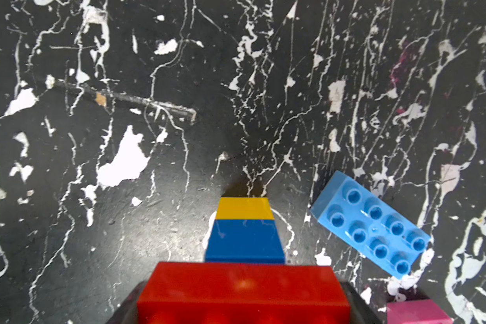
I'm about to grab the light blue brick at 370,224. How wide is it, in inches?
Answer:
Just about 1.2 inches.
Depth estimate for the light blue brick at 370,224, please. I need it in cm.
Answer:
Maybe 15.9 centimetres.
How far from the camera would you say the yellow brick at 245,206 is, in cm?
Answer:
Roughly 15.8 centimetres.
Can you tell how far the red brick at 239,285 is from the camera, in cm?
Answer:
8.5 centimetres, roughly.
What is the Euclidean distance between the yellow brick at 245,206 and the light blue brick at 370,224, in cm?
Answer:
I'd say 7.7 centimetres.
